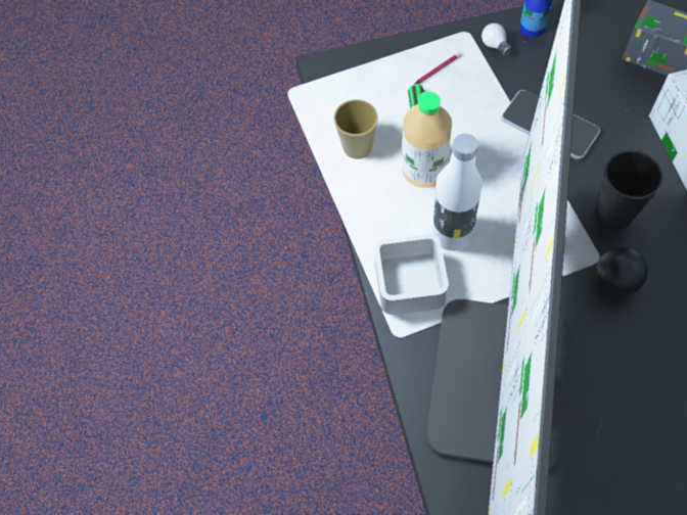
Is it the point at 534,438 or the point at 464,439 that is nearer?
the point at 534,438

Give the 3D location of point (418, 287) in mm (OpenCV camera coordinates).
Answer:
(106, 42, 1182)

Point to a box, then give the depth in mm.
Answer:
(673, 40), 1265 mm

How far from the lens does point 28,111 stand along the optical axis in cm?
214.1

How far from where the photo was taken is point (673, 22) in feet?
4.200

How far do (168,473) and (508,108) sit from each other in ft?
3.280

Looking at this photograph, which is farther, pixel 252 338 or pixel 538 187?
pixel 252 338

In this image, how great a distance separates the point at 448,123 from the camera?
3.783 feet

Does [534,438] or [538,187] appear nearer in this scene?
[534,438]

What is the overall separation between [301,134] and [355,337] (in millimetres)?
552

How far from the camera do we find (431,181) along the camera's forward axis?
4.073 feet

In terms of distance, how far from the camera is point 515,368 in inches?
34.25

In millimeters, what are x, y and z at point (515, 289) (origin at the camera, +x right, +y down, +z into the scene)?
(204, 38, 994)

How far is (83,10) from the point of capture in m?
2.283

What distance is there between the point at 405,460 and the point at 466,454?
0.659 m

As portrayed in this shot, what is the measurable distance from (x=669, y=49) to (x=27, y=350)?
142.2cm

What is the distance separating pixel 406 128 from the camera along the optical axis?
1.159m

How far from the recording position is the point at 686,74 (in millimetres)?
1203

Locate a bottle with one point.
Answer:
(457, 195)

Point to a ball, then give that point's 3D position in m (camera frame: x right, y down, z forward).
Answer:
(622,271), at (0.371, 0.018, 1.114)
